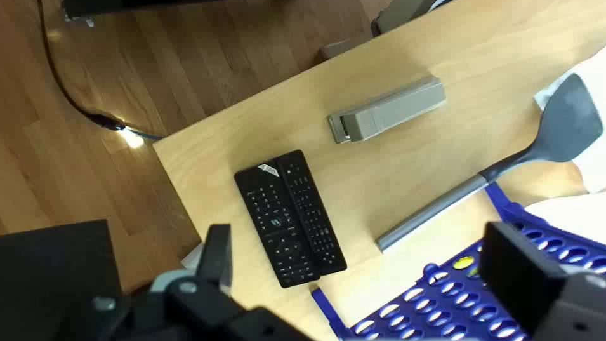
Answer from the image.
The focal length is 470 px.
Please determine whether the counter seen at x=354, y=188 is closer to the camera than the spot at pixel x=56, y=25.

Yes

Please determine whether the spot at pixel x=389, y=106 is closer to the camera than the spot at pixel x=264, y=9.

Yes

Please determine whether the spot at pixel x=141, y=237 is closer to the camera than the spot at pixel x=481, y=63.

No

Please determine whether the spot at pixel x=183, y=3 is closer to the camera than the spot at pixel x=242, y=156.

No

